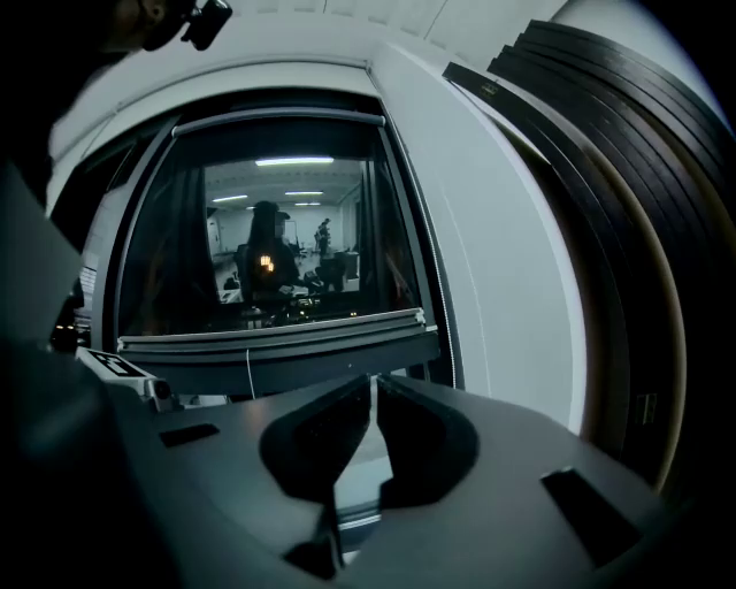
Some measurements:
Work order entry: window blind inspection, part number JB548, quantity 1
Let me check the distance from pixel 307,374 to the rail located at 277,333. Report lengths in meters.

0.103

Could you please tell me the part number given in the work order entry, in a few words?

JB548

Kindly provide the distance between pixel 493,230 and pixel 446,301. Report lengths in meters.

0.192

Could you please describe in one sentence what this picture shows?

A fisheye view past a dark gripper towards a dark window that reflects a lit room with people in it, with a pale wall and tall dark panels to the right.

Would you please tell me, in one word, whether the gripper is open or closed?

Closed

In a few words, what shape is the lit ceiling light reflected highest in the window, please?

A long, thin bar

